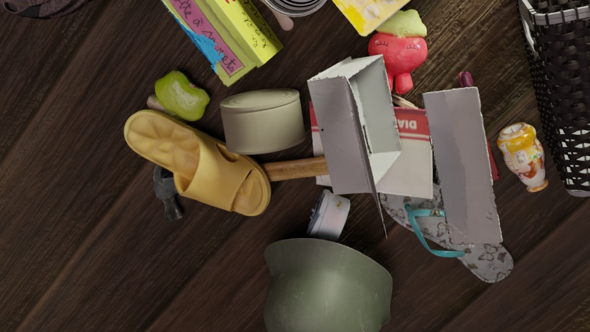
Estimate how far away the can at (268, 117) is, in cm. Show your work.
Edges: (221, 120), (303, 120)
Real size: about 12.8 cm
Apparent size = 303 - 221 = 82 px
Focal length: about 620 px
Depth = focal length * real size / apparent size = 620 * 12.8 / 82 = 96.8 cm
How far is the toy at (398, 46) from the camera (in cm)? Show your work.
Edges: (401, 10), (401, 95)
Real size: about 13.1 cm
Apparent size = 95 - 10 = 85 px
Depth = focal length * real size / apparent size = 620 * 13.1 / 85 = 95.6 cm
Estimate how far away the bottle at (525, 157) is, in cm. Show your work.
Edges: (510, 124), (539, 191)
Real size: about 11.5 cm
Apparent size = sqrt((539 - 510)^2 + (191 - 124)^2) = 73 px
Depth = focal length * real size / apparent size = 620 * 11.5 / 73 = 97.7 cm
